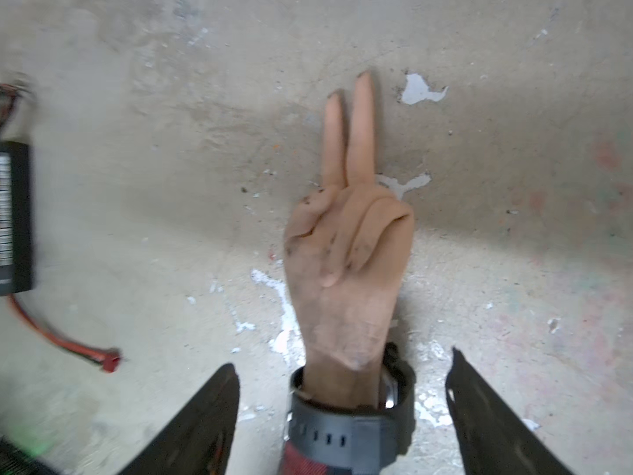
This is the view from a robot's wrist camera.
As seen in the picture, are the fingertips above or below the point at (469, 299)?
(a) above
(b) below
(b) below
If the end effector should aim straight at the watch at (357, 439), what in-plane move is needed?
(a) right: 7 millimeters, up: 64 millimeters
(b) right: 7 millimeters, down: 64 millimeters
(b) right: 7 millimeters, down: 64 millimeters
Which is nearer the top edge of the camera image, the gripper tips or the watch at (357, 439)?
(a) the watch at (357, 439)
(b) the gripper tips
(b) the gripper tips
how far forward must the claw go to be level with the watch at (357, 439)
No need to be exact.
17 millimeters
